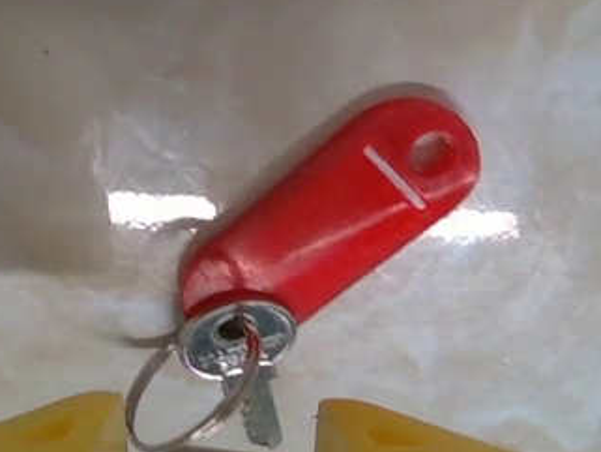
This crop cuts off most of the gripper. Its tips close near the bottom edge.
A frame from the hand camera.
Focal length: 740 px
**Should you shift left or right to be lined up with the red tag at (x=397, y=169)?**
Right, judging by the image.

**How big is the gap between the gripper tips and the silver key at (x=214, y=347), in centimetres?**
I'd put it at 1.9 centimetres.

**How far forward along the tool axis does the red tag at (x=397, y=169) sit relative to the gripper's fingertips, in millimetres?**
The red tag at (x=397, y=169): 21 millimetres.

